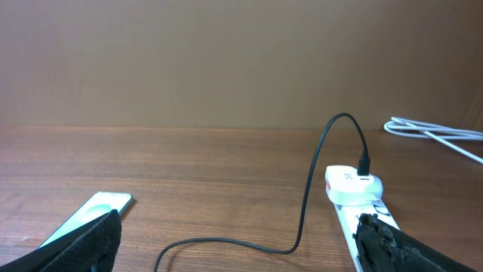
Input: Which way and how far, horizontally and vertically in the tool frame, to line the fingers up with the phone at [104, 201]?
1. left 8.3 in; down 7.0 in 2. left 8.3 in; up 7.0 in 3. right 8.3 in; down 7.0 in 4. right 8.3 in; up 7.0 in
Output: 1
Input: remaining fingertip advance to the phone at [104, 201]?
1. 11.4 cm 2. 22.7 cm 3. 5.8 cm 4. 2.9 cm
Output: 2
